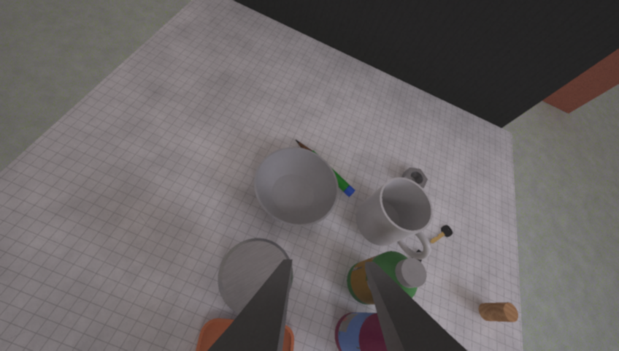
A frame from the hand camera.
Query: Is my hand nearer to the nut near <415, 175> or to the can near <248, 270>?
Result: It would be the can.
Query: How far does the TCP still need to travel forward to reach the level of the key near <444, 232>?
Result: 315 mm more.
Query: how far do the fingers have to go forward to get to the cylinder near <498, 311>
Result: 219 mm in the pointing direction.
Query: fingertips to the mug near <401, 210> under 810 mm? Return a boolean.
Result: True
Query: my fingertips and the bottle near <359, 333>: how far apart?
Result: Estimated at 207 mm.
